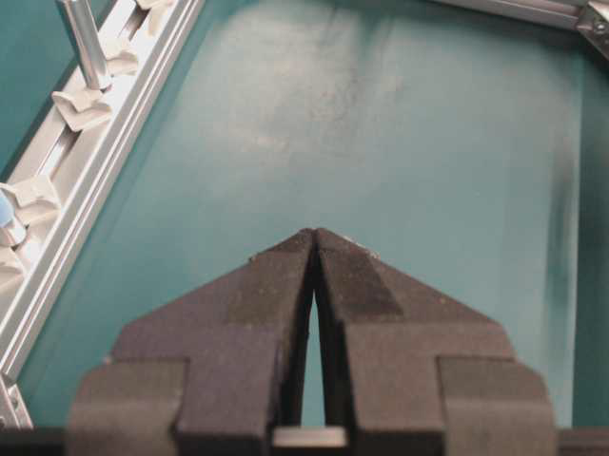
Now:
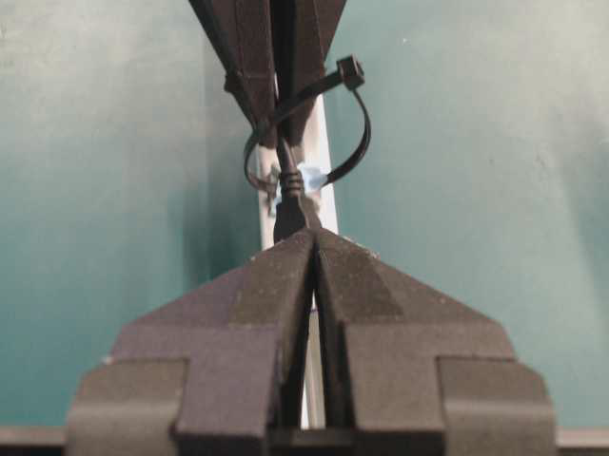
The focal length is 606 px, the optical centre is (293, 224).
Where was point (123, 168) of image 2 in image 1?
[498, 235]
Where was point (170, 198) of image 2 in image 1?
[541, 276]
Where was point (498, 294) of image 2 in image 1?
out of view
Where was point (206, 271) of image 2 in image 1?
[571, 358]
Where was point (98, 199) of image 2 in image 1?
[473, 258]
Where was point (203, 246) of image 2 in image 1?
[569, 332]
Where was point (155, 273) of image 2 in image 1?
[522, 344]
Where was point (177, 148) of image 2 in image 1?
[550, 231]
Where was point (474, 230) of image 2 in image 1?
out of view
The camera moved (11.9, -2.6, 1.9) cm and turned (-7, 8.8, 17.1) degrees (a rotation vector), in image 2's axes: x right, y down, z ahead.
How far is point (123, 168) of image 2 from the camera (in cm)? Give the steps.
Match in image 1: (498, 235)
Lens distortion: small
Without the rotation = (498, 235) rotated by (7, -8.8, -17.1) degrees = (385, 117)
Disparity in x = 385 - 123 = 262 px
Pixels from centre = 385 - 293 = 92 px
Depth = (focal length · move right - pixels from centre · move ahead) / disparity = (606 · 11.9 - 92 · 1.9) / 262 = (7211.4 - 174.8) / 262 = 7036.6 / 262 = 26.9 cm
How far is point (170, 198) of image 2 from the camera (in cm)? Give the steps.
Match in image 1: (541, 276)
Lens distortion: small
Without the rotation = (541, 276) rotated by (7, -8.8, -17.1) degrees = (433, 144)
Disparity in x = 433 - 170 = 263 px
Pixels from centre = 433 - 293 = 140 px
Depth = (focal length · move right - pixels from centre · move ahead) / disparity = (606 · 11.9 - 140 · 1.9) / 263 = (7211.4 - 266) / 263 = 6945.4 / 263 = 26.4 cm
